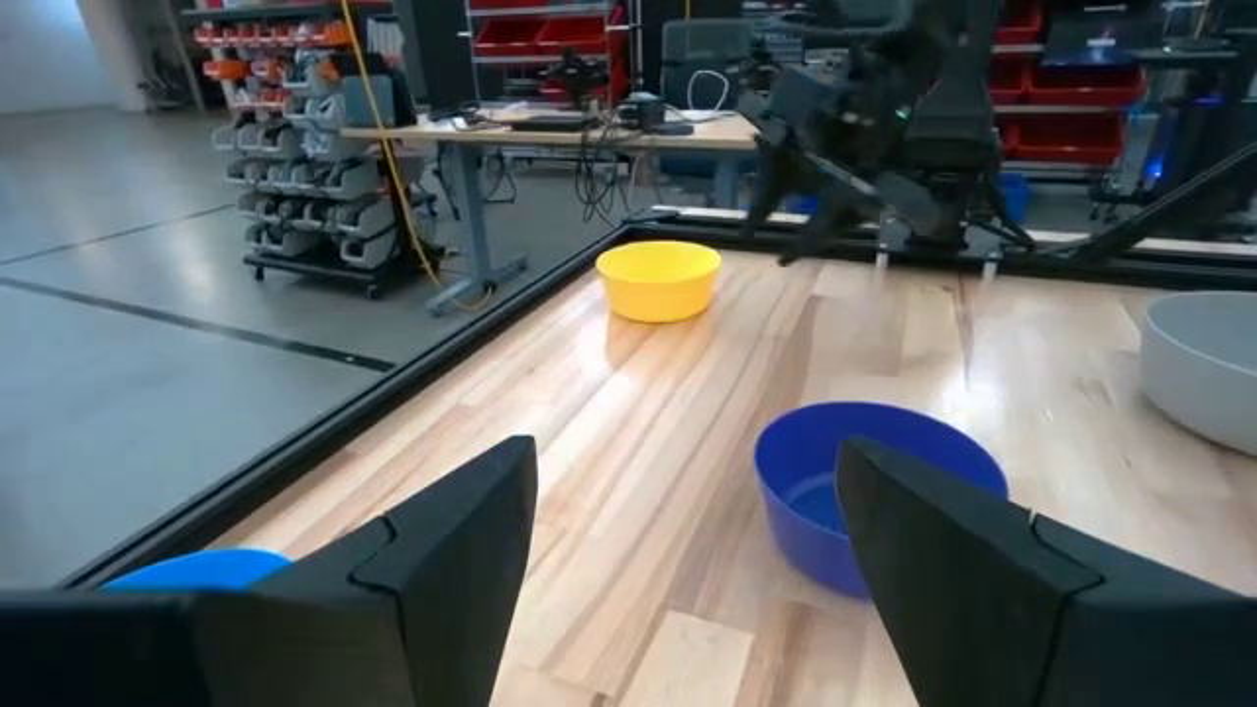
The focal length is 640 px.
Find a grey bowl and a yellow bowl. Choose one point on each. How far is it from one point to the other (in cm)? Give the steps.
Grey bowl: at (1202, 330), depth ≈ 47.2 cm
Yellow bowl: at (656, 293), depth ≈ 57.6 cm
Gap across the image ≈ 40.8 cm
Depth gap = 57.6 − 47.2 = 10.4 cm
Distance = √(gap across the image² + depth gap²) = √(40.8² + 10.4²) = 42.1 cm
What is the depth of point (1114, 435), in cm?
41.0
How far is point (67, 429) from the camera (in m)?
1.914
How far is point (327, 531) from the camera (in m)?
0.352
